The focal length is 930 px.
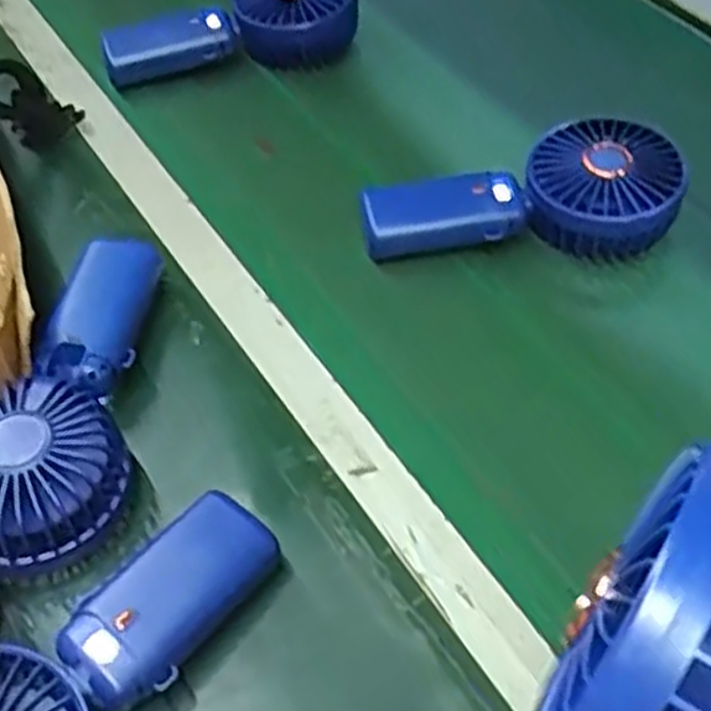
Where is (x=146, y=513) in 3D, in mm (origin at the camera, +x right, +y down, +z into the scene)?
(-100, 76, 443)

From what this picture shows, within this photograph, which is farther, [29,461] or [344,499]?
[344,499]

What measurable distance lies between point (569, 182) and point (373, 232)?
4.52 inches

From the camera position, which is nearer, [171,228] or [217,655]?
[217,655]

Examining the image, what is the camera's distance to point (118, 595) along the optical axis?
372 mm

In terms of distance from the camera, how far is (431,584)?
1.373ft

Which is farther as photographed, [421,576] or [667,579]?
[421,576]

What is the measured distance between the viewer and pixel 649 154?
535mm

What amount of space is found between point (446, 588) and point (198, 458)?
13.0 centimetres

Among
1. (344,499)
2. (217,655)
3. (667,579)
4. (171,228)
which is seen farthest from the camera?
(171,228)

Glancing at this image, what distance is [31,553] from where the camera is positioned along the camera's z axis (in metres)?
0.40

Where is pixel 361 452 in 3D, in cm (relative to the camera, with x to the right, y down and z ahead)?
(0.2, 4.7, 45.7)

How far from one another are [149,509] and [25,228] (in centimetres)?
21.1

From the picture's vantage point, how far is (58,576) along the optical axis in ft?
1.36

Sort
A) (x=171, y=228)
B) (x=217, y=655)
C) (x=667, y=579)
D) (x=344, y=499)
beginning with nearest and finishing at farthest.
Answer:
1. (x=667, y=579)
2. (x=217, y=655)
3. (x=344, y=499)
4. (x=171, y=228)

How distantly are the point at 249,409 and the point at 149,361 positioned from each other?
6.1 cm

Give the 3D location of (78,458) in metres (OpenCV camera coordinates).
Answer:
(-0.121, 0.045, 0.403)

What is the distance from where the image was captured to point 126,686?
36.2 centimetres

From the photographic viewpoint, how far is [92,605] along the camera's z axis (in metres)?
0.37

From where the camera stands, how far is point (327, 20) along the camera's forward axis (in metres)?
0.64

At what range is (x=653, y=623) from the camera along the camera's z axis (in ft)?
0.59

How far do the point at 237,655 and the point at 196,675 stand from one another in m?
0.02

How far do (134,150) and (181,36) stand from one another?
0.10 meters
